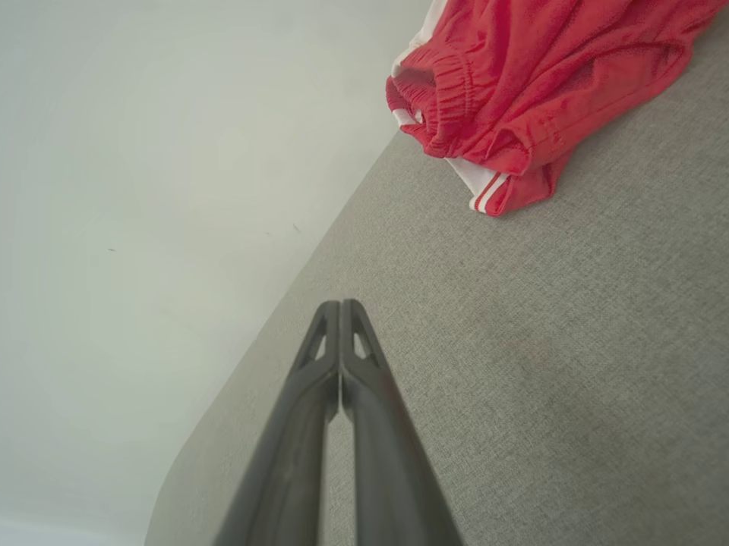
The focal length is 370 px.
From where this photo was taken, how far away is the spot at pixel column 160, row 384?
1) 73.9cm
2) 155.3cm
1) 73.9cm
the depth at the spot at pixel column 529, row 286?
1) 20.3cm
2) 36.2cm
1) 20.3cm
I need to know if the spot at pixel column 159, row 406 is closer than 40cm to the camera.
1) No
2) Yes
1) No
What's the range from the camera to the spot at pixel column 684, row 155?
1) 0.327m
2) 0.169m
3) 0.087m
2) 0.169m
